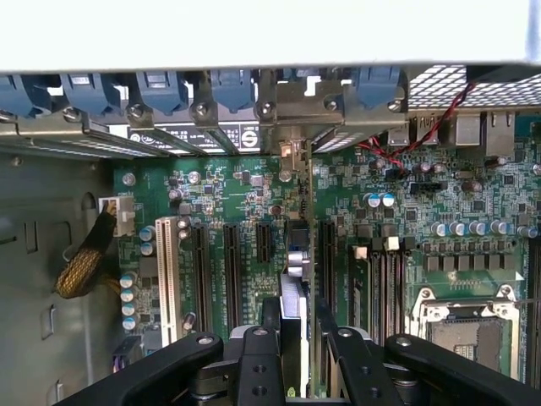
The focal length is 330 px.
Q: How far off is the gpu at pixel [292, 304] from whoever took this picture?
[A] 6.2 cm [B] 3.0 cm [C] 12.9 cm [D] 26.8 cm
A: C
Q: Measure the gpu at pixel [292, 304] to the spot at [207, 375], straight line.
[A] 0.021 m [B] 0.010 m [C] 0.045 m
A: C
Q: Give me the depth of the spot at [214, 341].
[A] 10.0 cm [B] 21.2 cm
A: A
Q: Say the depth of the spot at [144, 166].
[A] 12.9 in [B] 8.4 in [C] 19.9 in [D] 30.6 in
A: B
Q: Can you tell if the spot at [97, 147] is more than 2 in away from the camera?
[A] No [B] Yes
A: B
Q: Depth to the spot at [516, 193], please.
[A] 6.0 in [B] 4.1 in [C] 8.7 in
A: C
